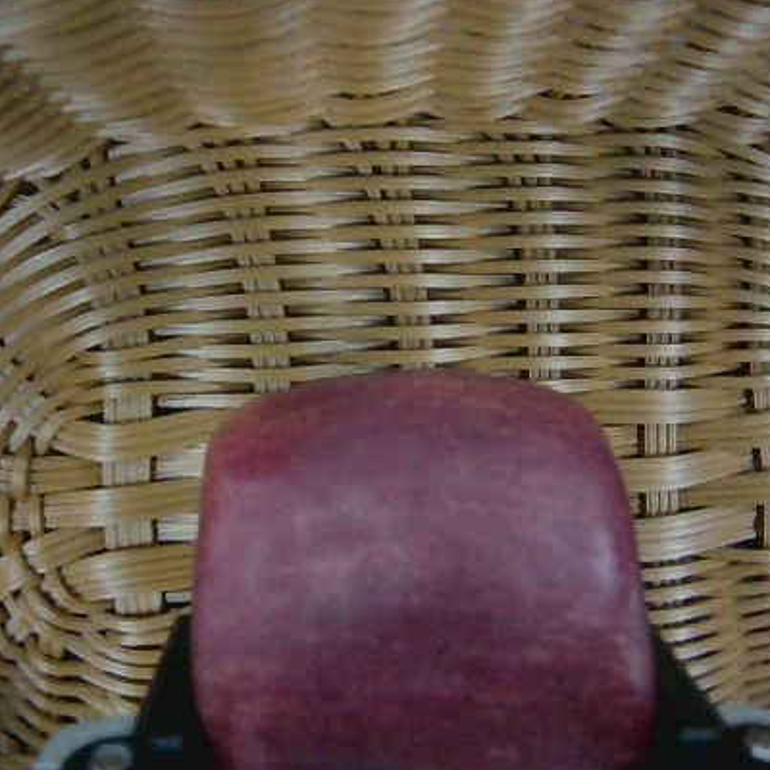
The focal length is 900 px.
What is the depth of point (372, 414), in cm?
15.2
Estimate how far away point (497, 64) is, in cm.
18.9
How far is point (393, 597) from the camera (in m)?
0.133
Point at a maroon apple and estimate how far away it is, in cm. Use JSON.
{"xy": [420, 618], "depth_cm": 13.3}
